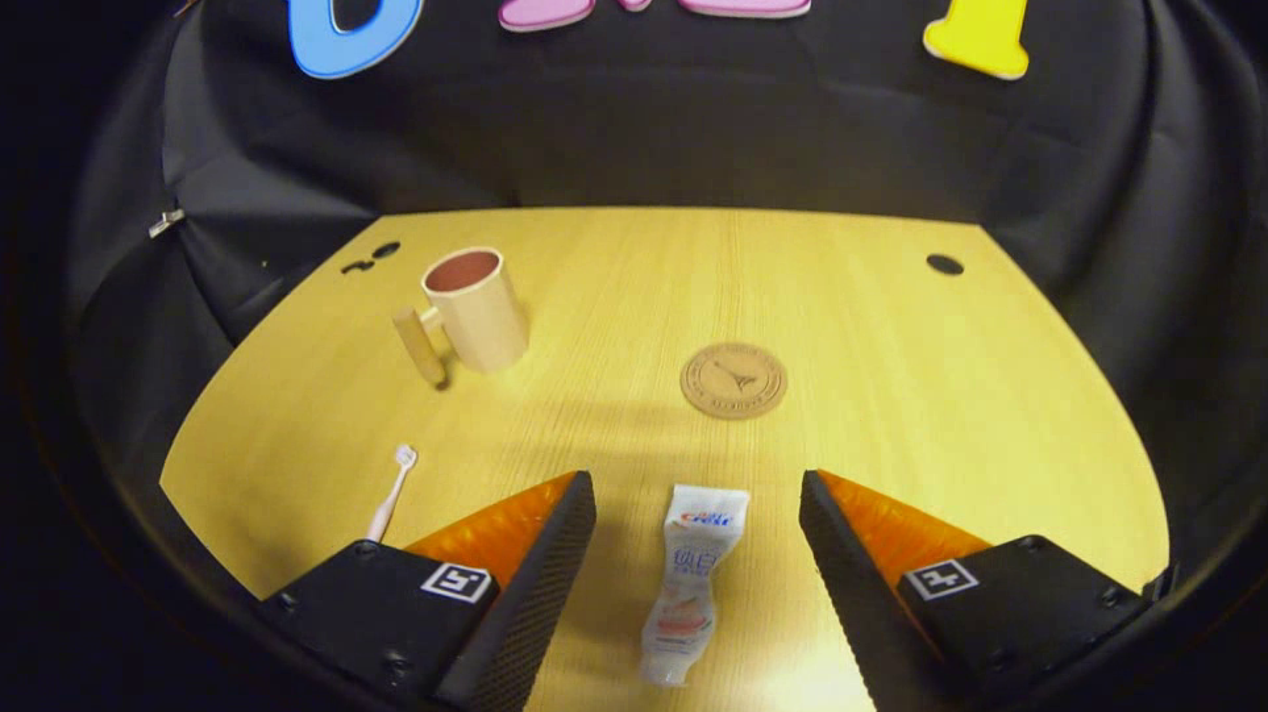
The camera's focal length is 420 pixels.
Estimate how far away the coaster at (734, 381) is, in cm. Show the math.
Physical size ≈ 9.0 cm
Edge pixels: (681, 381), (786, 381)
Size in pixels = 786 - 681 = 105 px
Distance from the camera = focal length * physical size / size in pixels = 420 * 9.0 / 105 = 36.0 cm
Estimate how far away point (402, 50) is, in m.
0.379
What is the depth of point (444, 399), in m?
0.324
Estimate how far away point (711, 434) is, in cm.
30.7
